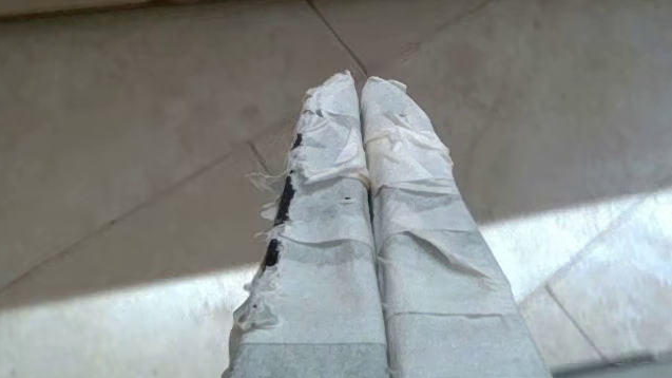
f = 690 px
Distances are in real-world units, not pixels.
Now find how far the spot at pixel (0, 373) is from the spot at pixel (60, 33). Answer: 40.2 cm
Checking: how far is the spot at pixel (207, 181) from my camera right now? Answer: 79.1 cm
From where this photo was taken, how far away is the spot at pixel (0, 373)? Answer: 66.7 cm
Which one is closer to the lens, the spot at pixel (485, 127) or the spot at pixel (89, 372), in this image? Answer: The spot at pixel (89, 372)
How far is the spot at pixel (112, 127) from me, looking through this camera? Answer: 78.8 cm
distance camera the spot at pixel (8, 161) Answer: 74.7 cm
Estimate how far from the lens the spot at pixel (60, 33) is. Answer: 81.5 cm
Using depth, how far is the spot at pixel (485, 127) from the spot at pixel (112, 127)? Answer: 46.9 cm
